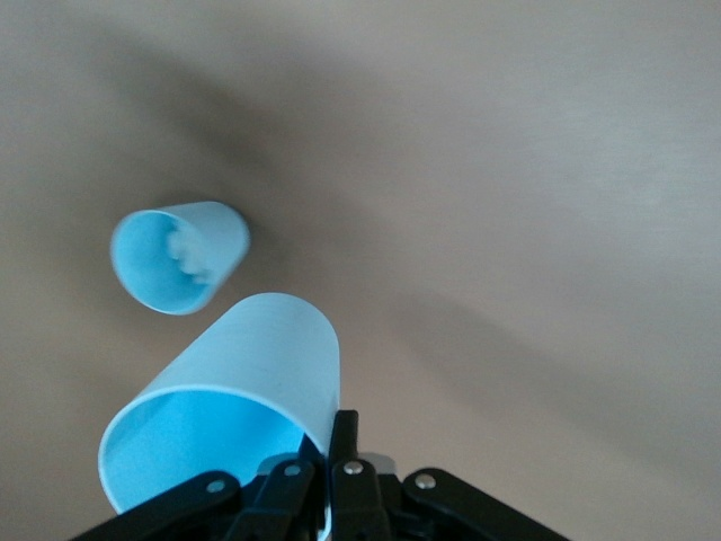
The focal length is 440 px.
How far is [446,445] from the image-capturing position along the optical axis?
1.342ft

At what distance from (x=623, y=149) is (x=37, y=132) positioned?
0.462m

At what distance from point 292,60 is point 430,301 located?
0.213 m

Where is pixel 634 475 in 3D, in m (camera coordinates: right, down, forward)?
(0.242, 0.181, 0.384)

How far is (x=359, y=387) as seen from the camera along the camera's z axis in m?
0.402

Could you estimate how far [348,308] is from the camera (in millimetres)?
376

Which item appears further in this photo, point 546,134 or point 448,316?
point 448,316

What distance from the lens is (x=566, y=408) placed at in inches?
14.69

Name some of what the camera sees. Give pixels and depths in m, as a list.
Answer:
- held cup (230,417): 0.195 m

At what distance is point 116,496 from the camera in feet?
0.449

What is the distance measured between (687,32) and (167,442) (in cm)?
36.3

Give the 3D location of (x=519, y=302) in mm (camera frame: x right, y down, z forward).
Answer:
(125, 24, 348)

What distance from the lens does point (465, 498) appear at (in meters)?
0.101

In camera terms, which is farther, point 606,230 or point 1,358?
point 1,358

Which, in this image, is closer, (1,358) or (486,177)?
(486,177)

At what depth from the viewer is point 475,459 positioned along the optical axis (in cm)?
40.8

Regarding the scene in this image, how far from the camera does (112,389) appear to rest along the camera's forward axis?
449mm

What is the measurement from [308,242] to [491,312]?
161 mm
